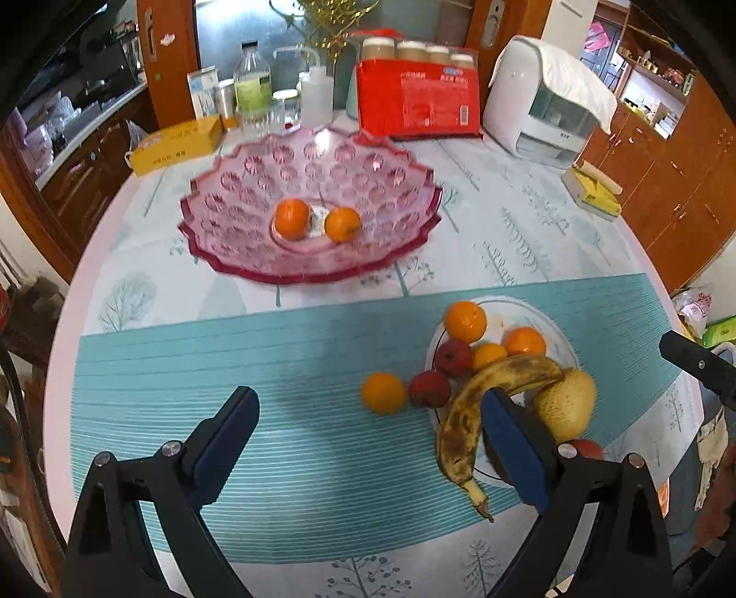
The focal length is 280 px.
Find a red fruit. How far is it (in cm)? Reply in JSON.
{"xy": [430, 389], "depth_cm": 21.5}
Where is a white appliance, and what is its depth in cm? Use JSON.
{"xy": [543, 127], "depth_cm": 41.0}
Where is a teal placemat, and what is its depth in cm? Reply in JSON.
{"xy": [328, 478], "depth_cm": 19.6}
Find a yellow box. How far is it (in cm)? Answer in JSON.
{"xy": [190, 140], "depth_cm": 36.4}
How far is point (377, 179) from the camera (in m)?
0.332
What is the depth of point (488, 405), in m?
0.100
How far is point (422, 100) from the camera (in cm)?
39.5
